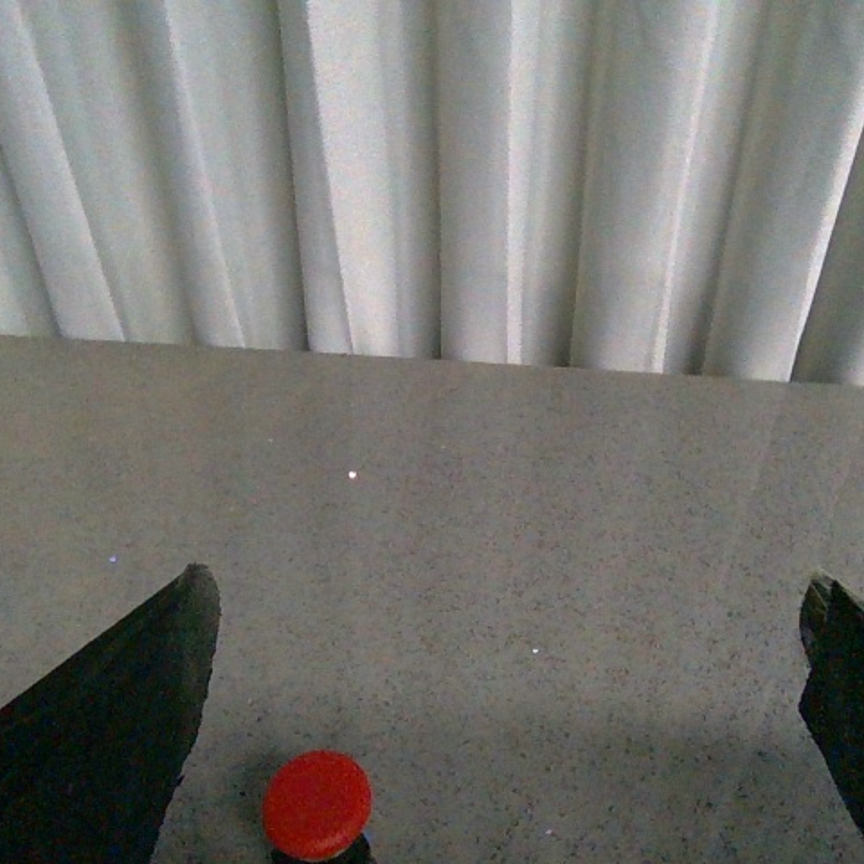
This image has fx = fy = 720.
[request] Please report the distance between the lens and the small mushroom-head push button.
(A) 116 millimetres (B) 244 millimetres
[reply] (B) 244 millimetres
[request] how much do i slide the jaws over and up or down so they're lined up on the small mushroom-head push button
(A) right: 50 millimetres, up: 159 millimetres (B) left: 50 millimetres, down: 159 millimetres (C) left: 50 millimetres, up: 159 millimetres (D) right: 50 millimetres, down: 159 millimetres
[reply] (B) left: 50 millimetres, down: 159 millimetres
